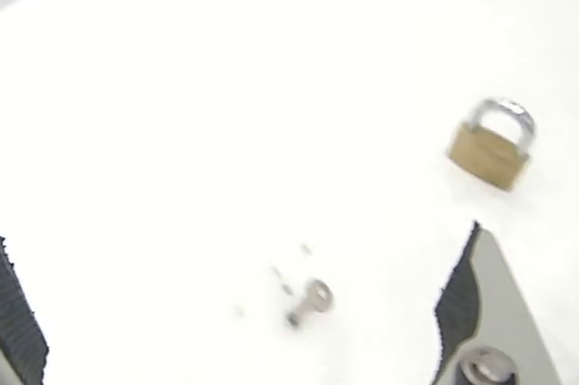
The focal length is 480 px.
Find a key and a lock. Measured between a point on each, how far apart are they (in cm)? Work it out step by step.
Key: pixel (310, 301), depth ≈ 27.9 cm
Lock: pixel (493, 147), depth ≈ 28.4 cm
Offset in the image plane ≈ 14.4 cm
Depth offset = 28.4 - 27.9 = 0.5 cm
Distance = sqrt(offset in the image plane^2 + depth offset^2) = sqrt(14.4^2 + 0.5^2) = 14.4 cm
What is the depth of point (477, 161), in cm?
29.7
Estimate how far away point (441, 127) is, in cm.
32.7
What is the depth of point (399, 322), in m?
0.267
